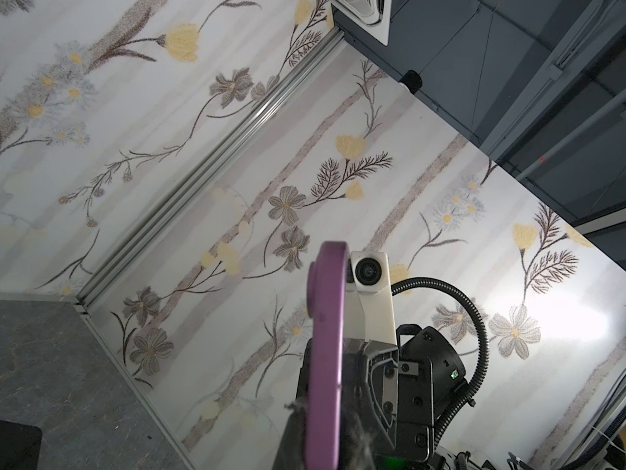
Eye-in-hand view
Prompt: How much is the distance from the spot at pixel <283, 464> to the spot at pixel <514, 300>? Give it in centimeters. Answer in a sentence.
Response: As the crow flies, the spot at pixel <283, 464> to the spot at pixel <514, 300> is 83.1 centimetres.

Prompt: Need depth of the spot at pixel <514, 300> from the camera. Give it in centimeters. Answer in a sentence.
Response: Relative to the camera, the spot at pixel <514, 300> sits at a depth of 74.7 centimetres.

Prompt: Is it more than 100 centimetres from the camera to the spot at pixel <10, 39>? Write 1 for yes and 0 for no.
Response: 0

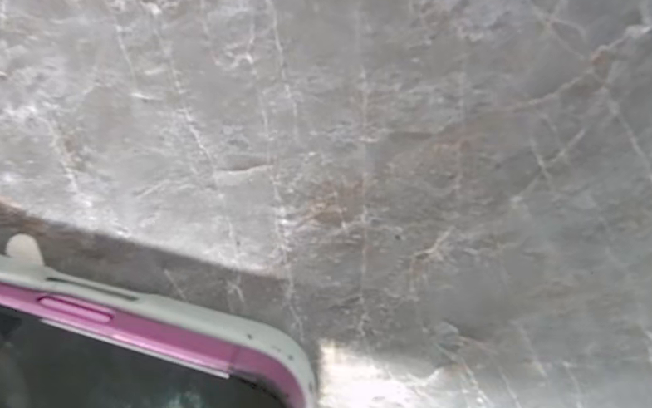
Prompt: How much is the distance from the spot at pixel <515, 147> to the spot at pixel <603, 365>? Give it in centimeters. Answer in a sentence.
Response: As the crow flies, the spot at pixel <515, 147> to the spot at pixel <603, 365> is 4.5 centimetres.

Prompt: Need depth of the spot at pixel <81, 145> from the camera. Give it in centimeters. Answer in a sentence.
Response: Relative to the camera, the spot at pixel <81, 145> sits at a depth of 11.8 centimetres.

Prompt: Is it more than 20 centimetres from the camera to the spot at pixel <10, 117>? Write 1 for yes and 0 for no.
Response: 0

